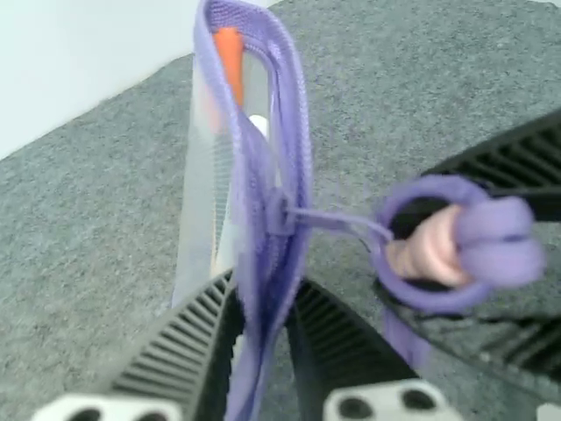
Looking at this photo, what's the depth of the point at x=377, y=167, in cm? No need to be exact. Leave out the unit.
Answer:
37
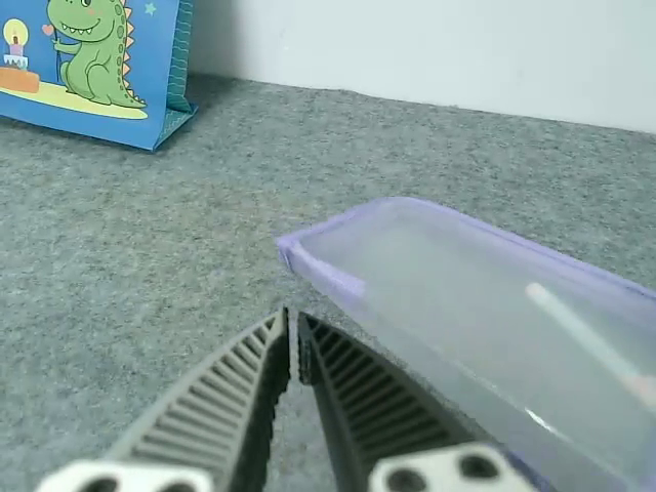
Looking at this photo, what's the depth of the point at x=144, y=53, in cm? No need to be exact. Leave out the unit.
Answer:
37
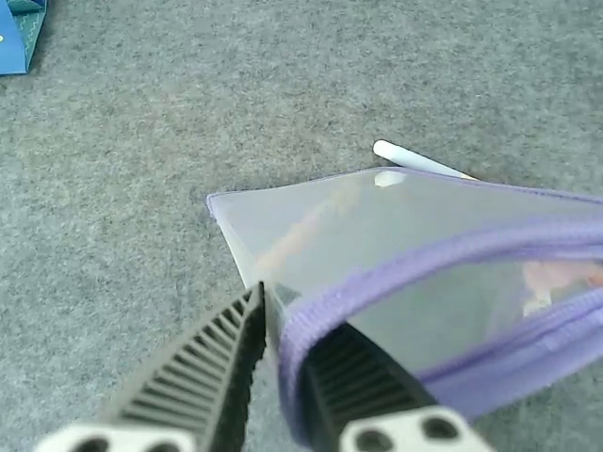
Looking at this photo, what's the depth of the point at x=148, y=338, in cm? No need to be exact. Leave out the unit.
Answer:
29
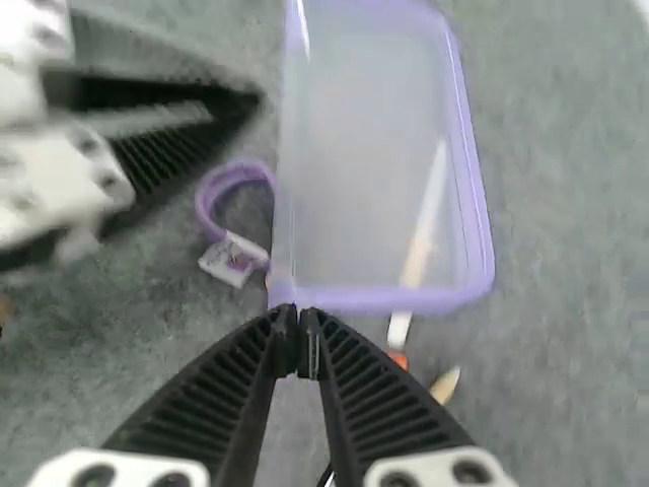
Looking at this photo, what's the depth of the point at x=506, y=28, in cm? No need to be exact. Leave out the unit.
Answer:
35
